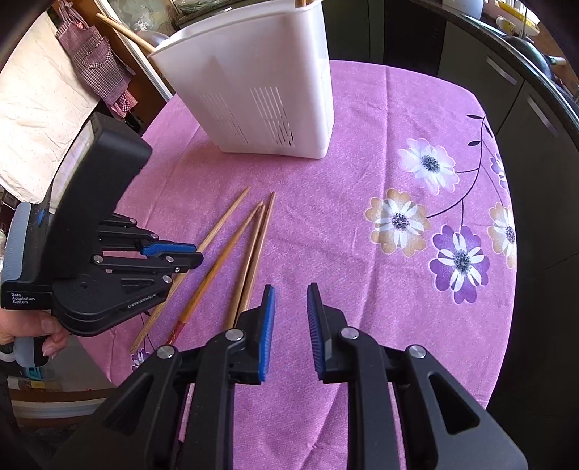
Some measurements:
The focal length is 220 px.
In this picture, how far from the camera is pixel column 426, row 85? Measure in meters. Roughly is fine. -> Estimated at 0.23 meters.
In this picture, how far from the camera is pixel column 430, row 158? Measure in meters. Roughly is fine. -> Estimated at 0.19 meters.
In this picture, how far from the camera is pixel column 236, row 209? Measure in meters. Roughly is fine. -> Estimated at 0.22 meters.
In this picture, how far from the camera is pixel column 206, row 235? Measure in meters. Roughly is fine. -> Estimated at 0.22 meters.
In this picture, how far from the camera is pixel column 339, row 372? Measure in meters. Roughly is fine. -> Estimated at 0.07 meters.
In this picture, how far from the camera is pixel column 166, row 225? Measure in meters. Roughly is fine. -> Estimated at 0.24 meters.
